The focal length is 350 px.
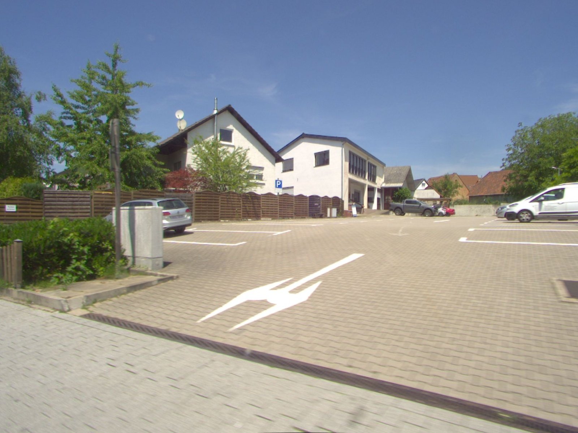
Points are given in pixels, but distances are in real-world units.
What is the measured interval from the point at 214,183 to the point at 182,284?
17.0 m

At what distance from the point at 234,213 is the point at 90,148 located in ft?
31.7

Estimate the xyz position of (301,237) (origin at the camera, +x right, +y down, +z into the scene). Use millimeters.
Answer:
(405, 653, 11640)

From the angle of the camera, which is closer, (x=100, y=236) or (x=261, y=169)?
(x=100, y=236)

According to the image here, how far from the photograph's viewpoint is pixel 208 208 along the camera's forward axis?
21.4 metres

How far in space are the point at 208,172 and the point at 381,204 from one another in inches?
1274

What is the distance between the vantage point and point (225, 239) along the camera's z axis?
12301 mm

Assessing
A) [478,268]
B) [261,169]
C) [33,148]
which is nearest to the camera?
[478,268]

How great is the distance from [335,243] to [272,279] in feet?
12.7

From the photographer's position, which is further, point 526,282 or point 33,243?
point 33,243

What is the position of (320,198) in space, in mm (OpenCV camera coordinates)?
(2721, -1444, 30205)

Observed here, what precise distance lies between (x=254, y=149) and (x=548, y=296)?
2750cm

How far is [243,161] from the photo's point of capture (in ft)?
82.4

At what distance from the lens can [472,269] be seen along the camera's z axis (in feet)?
21.4

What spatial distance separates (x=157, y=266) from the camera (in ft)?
26.4

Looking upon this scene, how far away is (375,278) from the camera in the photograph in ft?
20.4

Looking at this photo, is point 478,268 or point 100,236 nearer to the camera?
point 478,268

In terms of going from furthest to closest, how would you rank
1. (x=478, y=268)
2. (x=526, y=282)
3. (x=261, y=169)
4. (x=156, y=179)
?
1. (x=261, y=169)
2. (x=156, y=179)
3. (x=478, y=268)
4. (x=526, y=282)

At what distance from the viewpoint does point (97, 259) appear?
7614mm

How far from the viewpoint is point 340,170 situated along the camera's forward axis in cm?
3433

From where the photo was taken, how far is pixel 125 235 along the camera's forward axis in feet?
27.7

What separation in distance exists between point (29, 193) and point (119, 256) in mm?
12696

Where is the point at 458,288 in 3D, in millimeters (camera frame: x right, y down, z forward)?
(2615, 1071, 5365)
